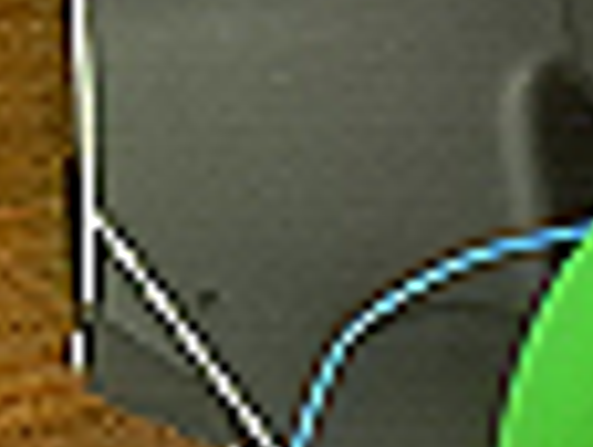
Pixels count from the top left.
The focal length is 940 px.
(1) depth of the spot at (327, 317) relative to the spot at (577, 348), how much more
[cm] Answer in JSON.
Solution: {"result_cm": 25.7}
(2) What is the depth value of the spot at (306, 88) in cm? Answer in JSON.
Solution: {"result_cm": 42.0}
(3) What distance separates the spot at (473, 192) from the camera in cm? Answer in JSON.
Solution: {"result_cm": 41.6}
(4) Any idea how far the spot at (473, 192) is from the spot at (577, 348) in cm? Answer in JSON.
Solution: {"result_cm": 27.8}
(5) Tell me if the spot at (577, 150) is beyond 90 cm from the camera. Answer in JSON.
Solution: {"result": false}
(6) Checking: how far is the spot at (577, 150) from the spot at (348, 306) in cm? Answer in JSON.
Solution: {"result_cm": 12.7}
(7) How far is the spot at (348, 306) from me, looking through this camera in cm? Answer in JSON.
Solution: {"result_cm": 40.0}
